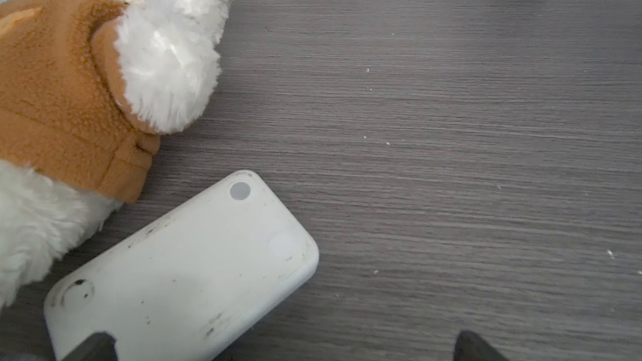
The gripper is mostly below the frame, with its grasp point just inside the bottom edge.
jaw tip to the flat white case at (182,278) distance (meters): 0.068
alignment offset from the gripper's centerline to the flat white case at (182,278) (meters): left 0.040, down 0.024
